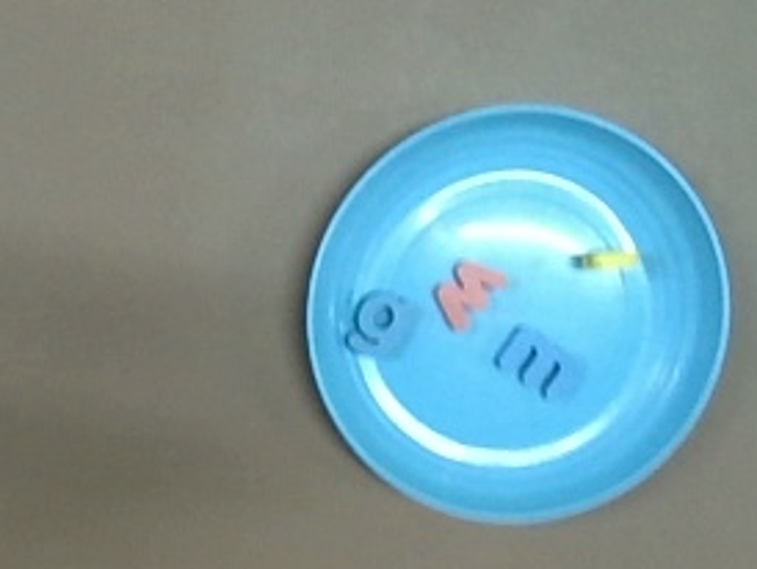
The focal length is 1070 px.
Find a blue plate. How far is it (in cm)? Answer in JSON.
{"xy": [523, 313], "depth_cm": 52.1}
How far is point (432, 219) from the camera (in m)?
0.516
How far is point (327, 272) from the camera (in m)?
0.511
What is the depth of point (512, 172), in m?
0.509
